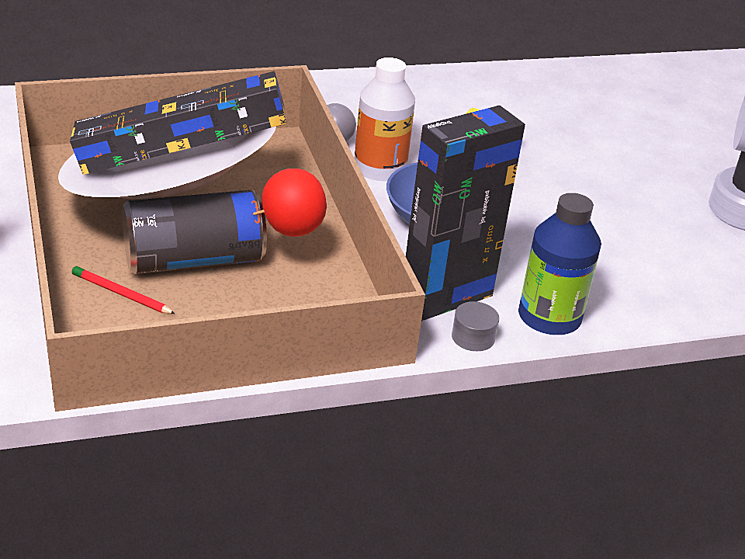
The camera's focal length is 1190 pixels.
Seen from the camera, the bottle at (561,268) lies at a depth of 102.1 cm.
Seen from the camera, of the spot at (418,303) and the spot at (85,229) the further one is the spot at (85,229).
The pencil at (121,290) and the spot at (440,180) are 30.0 cm apart.
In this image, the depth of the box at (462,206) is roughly 100.5 cm.
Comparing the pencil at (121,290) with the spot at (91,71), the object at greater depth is the spot at (91,71).
